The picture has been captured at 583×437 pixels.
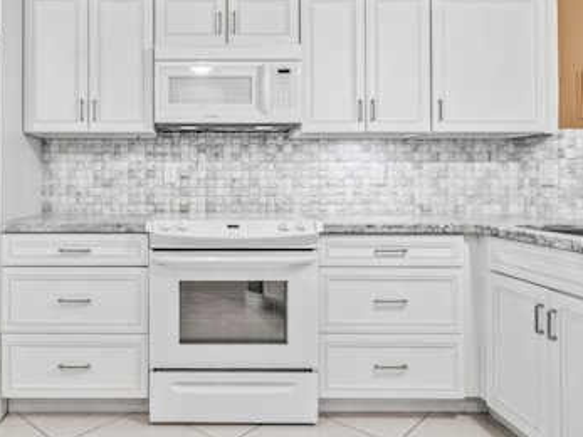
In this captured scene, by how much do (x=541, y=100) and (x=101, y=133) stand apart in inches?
93.5

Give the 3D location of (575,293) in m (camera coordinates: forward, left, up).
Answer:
(1.94, -0.97, -0.25)

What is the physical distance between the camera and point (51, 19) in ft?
8.07

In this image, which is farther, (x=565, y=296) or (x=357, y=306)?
(x=357, y=306)

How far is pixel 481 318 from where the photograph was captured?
254 cm

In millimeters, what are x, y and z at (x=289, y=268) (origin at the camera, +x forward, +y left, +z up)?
(2359, 21, -219)

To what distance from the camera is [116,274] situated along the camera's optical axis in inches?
90.6

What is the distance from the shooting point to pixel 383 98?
2772 millimetres

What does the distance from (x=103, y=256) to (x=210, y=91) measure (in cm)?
98

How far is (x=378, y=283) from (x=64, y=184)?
6.03 ft

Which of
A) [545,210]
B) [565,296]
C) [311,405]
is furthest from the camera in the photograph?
[545,210]

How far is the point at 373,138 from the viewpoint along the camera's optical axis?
9.95 feet

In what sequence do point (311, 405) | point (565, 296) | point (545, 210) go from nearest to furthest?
point (565, 296) < point (311, 405) < point (545, 210)

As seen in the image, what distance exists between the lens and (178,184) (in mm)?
2928

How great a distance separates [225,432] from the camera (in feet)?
7.50

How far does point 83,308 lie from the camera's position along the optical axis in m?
2.29

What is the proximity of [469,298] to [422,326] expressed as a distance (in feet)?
0.84

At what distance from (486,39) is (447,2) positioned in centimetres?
29

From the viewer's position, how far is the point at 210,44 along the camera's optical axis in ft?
8.51

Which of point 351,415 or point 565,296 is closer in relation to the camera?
point 565,296

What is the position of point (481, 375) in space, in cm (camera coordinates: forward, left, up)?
(256, -85, -71)

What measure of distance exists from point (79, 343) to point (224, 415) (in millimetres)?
738
